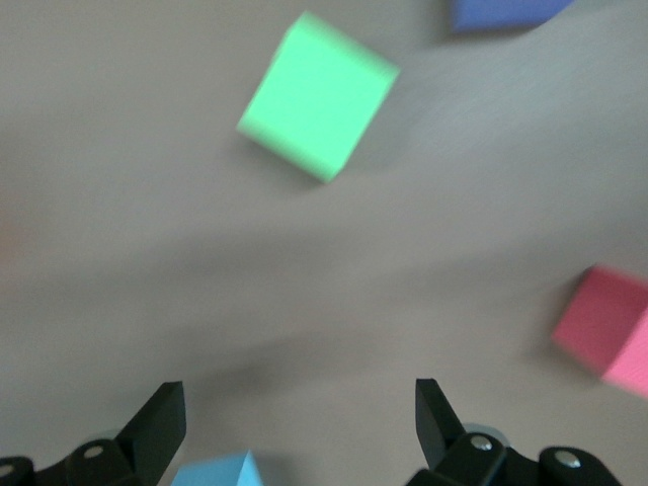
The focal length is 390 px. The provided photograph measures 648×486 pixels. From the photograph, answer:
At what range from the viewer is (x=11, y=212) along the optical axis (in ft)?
0.95

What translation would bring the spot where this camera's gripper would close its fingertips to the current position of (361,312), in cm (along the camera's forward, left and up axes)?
(12.6, -3.7, 1.0)

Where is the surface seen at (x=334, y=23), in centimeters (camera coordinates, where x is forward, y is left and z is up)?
(25.8, -0.5, 14.7)

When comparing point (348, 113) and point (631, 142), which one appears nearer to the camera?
point (348, 113)

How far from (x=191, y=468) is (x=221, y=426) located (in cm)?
4.4

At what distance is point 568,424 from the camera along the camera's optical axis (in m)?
0.29

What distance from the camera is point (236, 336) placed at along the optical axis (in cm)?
29.7

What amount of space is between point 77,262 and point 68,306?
36 millimetres

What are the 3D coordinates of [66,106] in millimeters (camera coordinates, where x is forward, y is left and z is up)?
(275, 185, 98)

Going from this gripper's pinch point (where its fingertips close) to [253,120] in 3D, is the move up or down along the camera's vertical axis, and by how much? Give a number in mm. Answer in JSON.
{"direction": "up", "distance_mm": 127}

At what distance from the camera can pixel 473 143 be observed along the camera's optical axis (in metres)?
0.27

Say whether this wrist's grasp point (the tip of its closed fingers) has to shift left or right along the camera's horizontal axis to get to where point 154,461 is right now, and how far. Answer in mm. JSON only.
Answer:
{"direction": "left", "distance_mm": 43}

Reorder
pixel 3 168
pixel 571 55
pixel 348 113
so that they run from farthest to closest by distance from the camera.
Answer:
pixel 3 168
pixel 571 55
pixel 348 113

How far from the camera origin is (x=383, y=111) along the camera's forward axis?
0.872 ft

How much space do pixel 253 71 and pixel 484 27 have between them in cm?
15.5

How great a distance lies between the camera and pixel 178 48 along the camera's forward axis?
0.27 meters

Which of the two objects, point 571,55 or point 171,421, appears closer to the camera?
point 171,421

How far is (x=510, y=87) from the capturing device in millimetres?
259

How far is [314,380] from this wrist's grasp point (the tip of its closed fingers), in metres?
0.14

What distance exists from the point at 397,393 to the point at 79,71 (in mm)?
328

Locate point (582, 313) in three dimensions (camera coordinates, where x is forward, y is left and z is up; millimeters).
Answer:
(263, -173, -47)

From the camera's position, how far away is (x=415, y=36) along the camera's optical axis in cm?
25.7

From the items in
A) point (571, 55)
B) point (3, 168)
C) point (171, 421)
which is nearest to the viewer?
point (171, 421)

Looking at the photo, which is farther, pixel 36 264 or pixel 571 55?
pixel 36 264

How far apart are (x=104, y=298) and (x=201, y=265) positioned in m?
0.08

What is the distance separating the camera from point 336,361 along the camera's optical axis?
0.30 meters

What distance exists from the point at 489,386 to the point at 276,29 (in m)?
0.30
